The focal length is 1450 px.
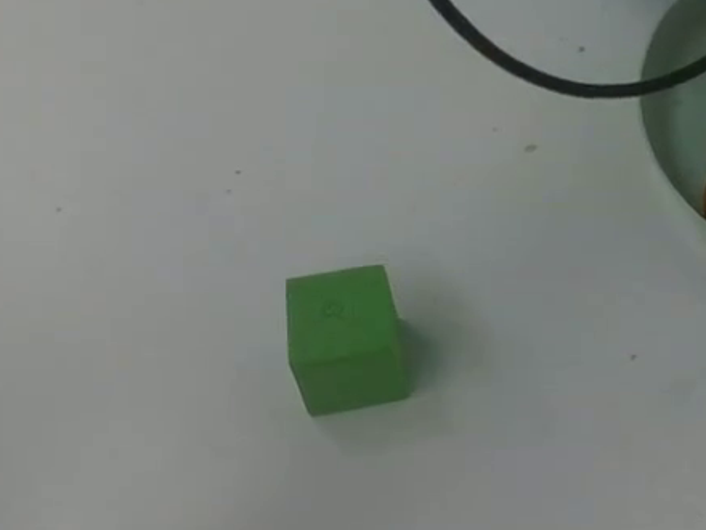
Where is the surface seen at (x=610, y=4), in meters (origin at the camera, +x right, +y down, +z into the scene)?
(0.108, -0.112, 0.611)

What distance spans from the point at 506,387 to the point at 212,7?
0.24 meters

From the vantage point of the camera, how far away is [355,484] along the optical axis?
50.3 centimetres

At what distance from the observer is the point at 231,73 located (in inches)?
24.54

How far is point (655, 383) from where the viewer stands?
50.2 centimetres

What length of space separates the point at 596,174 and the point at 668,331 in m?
0.08

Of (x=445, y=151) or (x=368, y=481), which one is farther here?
(x=445, y=151)

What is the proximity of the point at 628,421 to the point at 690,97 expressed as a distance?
0.15 m

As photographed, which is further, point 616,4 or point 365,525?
point 616,4

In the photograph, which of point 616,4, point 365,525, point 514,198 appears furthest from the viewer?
point 616,4

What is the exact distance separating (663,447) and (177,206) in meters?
0.21

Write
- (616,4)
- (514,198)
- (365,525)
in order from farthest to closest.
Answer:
(616,4) > (514,198) > (365,525)

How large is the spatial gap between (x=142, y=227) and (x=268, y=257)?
5.3cm

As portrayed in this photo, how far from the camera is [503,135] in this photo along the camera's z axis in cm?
57.9

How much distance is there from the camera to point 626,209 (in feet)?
1.79

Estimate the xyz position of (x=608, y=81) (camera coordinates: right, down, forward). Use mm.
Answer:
(103, -75, 587)

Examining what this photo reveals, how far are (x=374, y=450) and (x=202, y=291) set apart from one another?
9.7cm

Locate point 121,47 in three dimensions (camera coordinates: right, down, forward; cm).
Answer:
(-9.7, -9.3, 64.3)

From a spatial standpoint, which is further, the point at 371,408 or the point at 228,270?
the point at 228,270

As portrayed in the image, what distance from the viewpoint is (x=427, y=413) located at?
20.21 inches

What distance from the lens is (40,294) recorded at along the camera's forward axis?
57.4cm

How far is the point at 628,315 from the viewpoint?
52.0 cm

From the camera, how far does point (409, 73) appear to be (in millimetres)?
606
